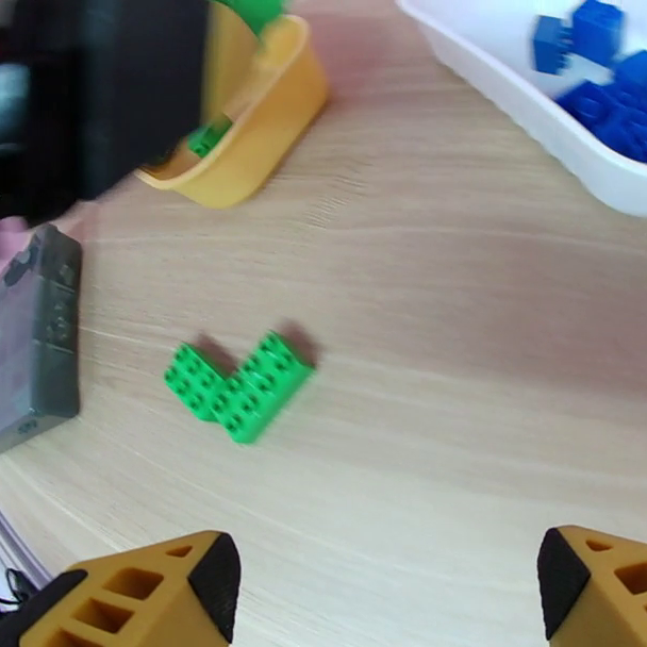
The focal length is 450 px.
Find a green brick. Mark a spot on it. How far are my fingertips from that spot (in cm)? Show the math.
Where the fingertips would meet: pixel (391, 558), depth ~ 9.0 cm
Green brick: pixel (256, 392), depth ~ 25.0 cm
Forward = object depth - fingertip depth = 25.0 - 9.0 = 16.0 cm
Right of the fingertips ~ -7.4 cm
Down from the fingertips ~ -1.7 cm
Distance = sqrt(forward**2 + right**2 + down**2) = sqrt(16.0**2 + (-7.4)**2 + (-1.7)**2) = 17.7 cm
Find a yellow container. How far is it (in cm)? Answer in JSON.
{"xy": [283, 93], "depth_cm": 25.8}
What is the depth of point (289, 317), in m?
0.276
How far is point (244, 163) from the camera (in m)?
0.272
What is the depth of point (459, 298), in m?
0.242
